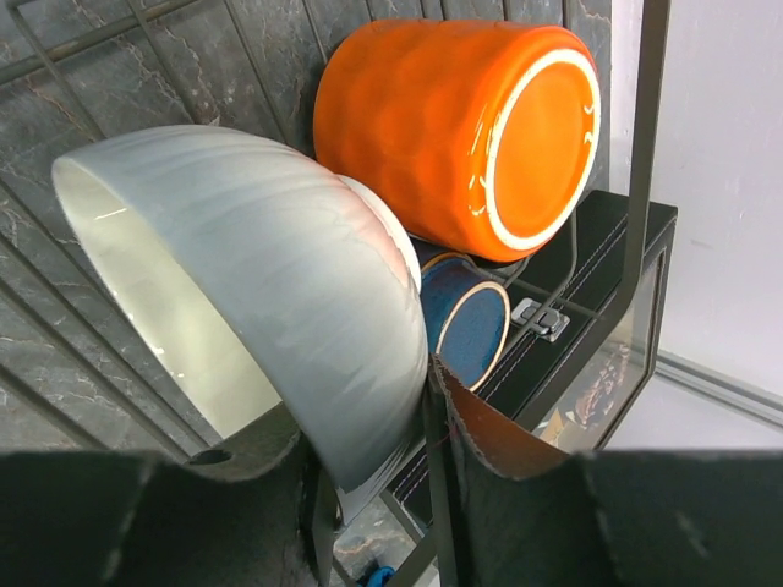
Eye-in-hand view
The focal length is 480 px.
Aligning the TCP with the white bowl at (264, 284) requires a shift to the left.
